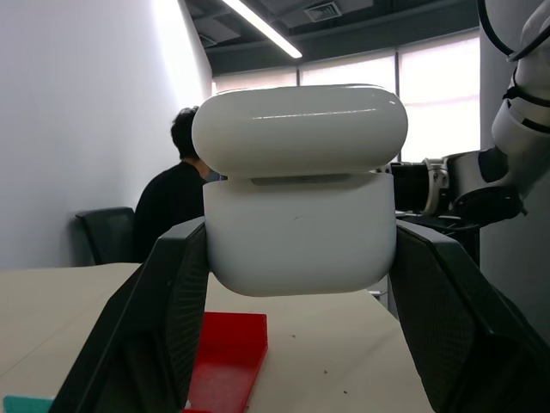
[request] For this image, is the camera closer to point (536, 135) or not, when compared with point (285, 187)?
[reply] no
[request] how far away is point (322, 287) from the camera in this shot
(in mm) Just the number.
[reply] 87
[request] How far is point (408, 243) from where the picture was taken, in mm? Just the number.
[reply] 84
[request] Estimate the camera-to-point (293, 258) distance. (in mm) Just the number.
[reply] 85
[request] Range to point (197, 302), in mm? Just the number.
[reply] 80
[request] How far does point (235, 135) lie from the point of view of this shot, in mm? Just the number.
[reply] 75
